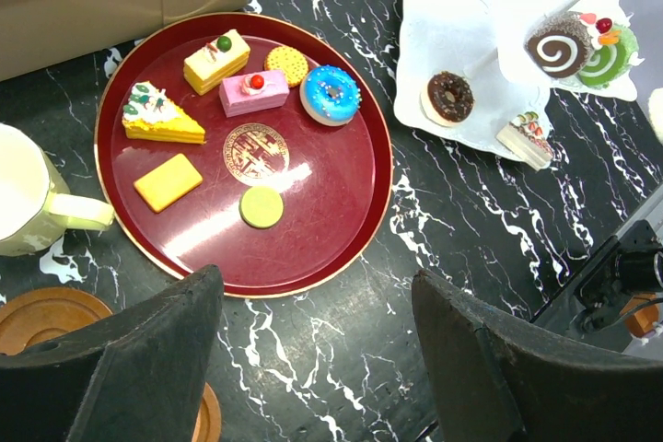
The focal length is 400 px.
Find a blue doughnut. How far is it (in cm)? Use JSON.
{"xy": [330, 89], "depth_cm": 44.3}
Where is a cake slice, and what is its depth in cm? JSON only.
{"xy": [215, 62], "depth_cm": 38.9}
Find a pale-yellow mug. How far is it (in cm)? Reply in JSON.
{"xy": [10, 209], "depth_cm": 24.9}
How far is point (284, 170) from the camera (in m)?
0.43
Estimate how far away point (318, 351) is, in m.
0.41
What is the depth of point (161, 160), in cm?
38.9
